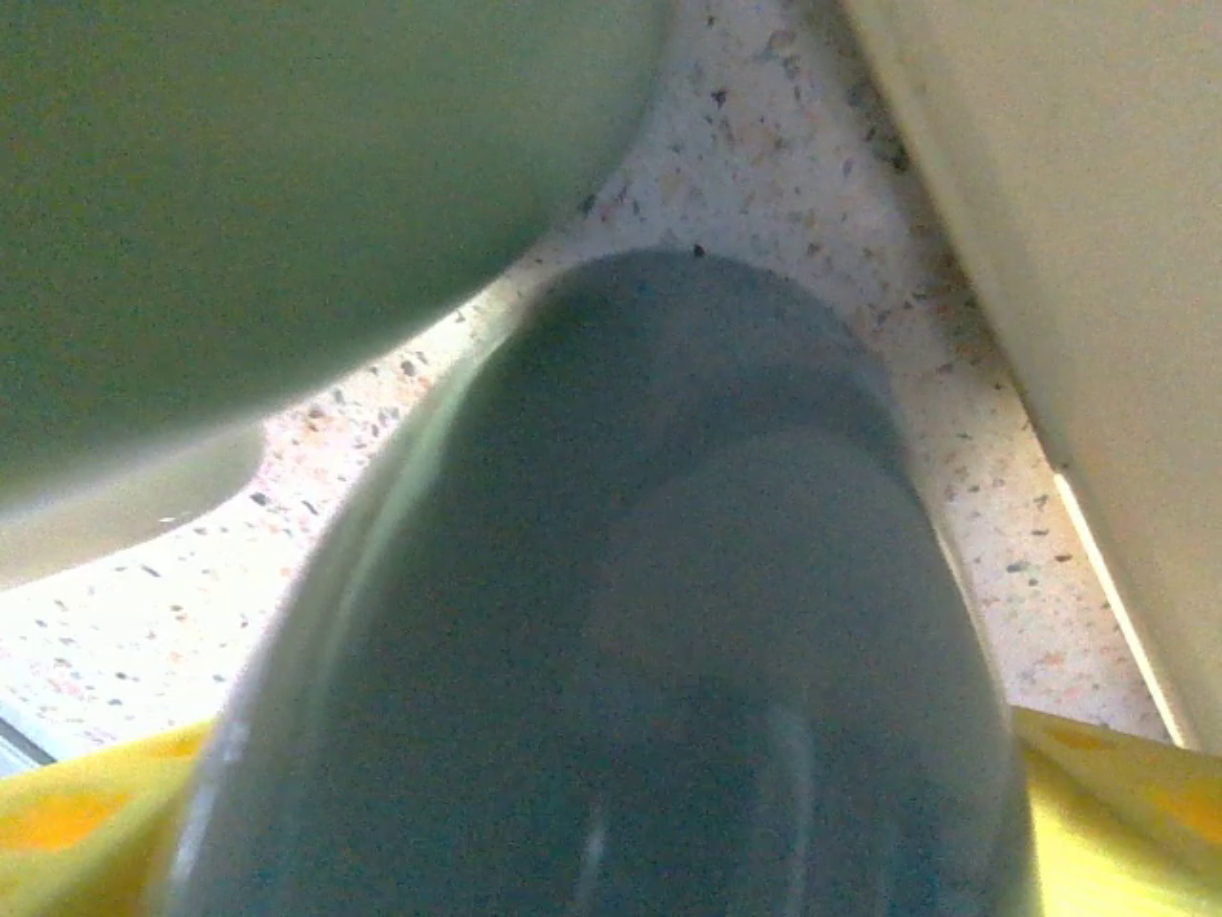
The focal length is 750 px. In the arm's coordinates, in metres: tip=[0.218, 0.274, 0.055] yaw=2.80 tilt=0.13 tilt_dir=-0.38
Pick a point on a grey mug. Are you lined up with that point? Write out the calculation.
Grey mug: at (629, 633)
Where the gripper would land: (654, 555)
Gap right in the picture ≈ 0.002 m
Gap up in the picture ≈ 0.027 m (as if seen from straight overhead; perspective puts the point's pixel below the landing spot)
Picture right, in the arm's axes = (cos(yaw), sin(yaw)) = (cos(2.80), sin(2.80)) = (-0.942, 0.335)
Picture up, in the arm's axes = (-sin(yaw), cos(yaw)) = (-0.335, -0.942)
Move = gap right · picture right + gap up · picture up = 0.002 · (-0.942, 0.335) + 0.027 · (-0.335, -0.942) = (-0.011, -0.025) m
New position = tip + move = (0.218, 0.274) + (-0.011, -0.025) = (0.207, 0.249) m
Distance to move = √((-0.011)² + (-0.025)²) = 0.027 m
Lined up (within 0.02 m)? 0.027 ≥ 0.02, so no
